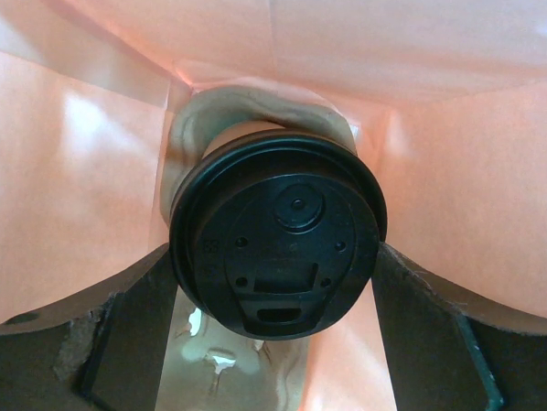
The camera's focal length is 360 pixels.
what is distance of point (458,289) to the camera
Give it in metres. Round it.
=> 0.09 metres.
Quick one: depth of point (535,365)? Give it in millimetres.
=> 54 millimetres.
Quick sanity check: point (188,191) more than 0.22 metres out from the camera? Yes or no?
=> No.
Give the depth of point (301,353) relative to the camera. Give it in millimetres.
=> 256 millimetres.
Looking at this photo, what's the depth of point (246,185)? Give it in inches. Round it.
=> 5 inches.
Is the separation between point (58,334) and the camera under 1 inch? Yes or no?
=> No.
